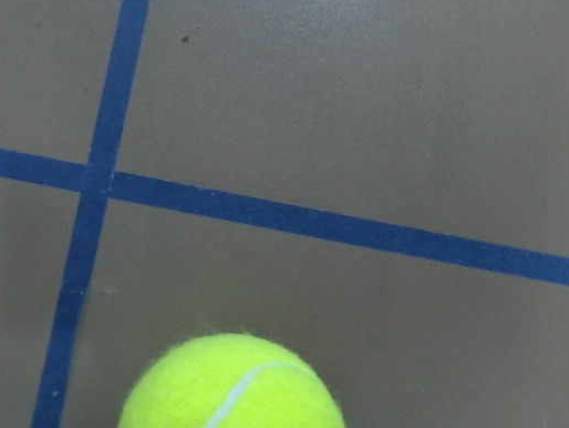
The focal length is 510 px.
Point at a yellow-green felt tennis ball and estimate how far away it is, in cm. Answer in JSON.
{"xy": [224, 380], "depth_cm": 13.2}
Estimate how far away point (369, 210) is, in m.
0.19
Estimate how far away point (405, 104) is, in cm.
18.9
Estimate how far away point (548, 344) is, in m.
0.19
